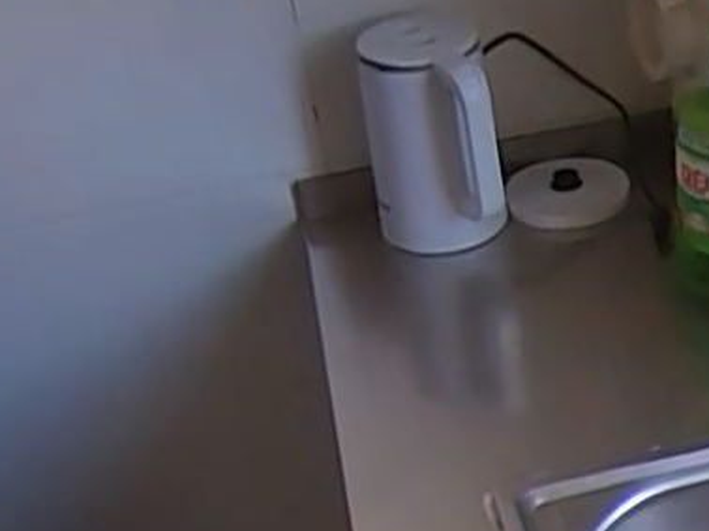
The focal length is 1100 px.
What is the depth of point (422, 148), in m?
1.11
